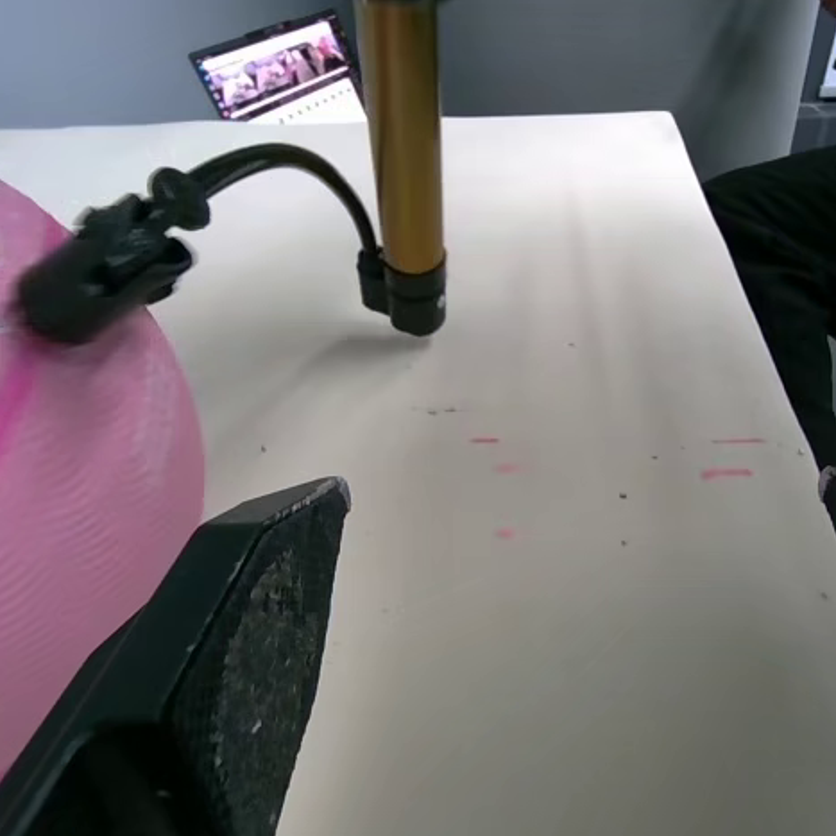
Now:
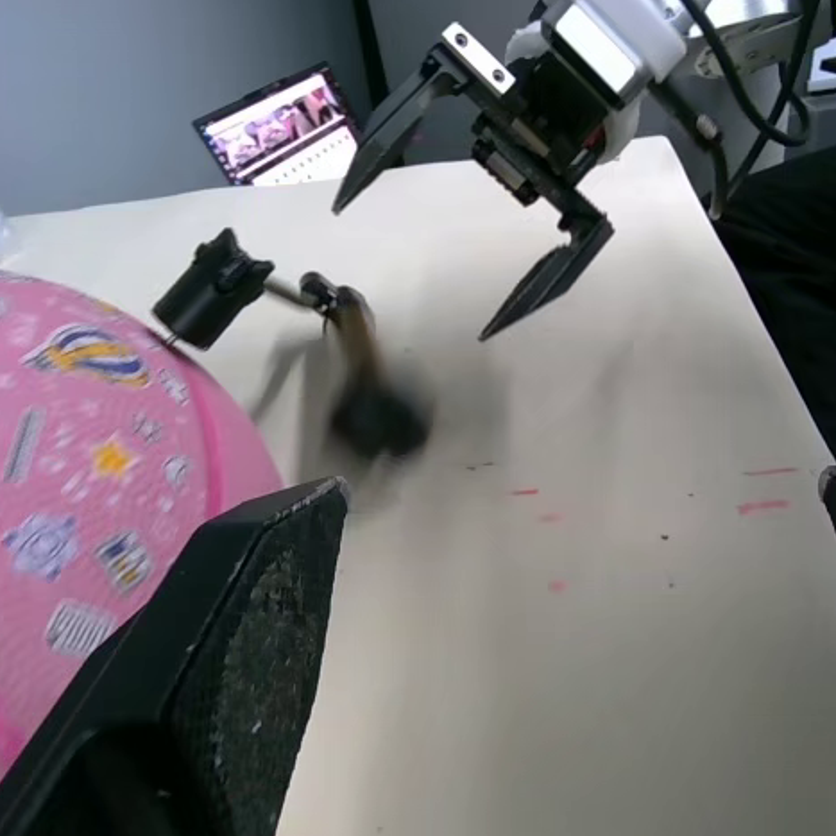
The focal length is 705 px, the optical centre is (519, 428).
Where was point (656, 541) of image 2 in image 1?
[614, 499]
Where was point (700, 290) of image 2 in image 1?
[687, 261]
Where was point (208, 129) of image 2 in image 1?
[205, 64]
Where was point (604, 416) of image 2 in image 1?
[574, 373]
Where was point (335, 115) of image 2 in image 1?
[339, 66]
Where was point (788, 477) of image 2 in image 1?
[755, 447]
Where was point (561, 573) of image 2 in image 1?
[511, 523]
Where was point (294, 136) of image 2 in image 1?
[294, 82]
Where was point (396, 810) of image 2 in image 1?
[311, 744]
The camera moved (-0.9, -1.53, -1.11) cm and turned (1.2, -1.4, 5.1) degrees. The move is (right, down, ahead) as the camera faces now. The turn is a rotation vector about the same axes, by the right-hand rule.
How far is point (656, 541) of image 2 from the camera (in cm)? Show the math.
Same point in image 1: (614, 499)
Lens distortion: small
Corrected for the turn = (614, 499) rotated by (-1.2, 1.4, -5.1) degrees = (638, 505)
Shift in y = 505 - 541 = -36 px
Pixels from centre = 505 - 428 = 77 px
Depth = (focal length * move down - pixels from centre * move ahead) / shift = (705 * (-1.53) - 77 * (-1.11)) / (-36) = (-1078.65 - (-85.47)) / (-36) = -993.18 / (-36) = 27.6 cm
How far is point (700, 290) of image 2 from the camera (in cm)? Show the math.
Same point in image 1: (687, 261)
Lens distortion: small
Corrected for the turn = (687, 261) rotated by (-1.2, 1.4, -5.1) degrees = (689, 261)
Shift in y = 261 - 290 = -29 px
Pixels from centre = 261 - 428 = -167 px
Depth = (focal length * move down - pixels from centre * move ahead) / shift = (705 * (-1.53) - (-167) * (-1.11)) / (-29) = (-1078.65 - 185.37) / (-29) = -1264.02 / (-29) = 43.6 cm
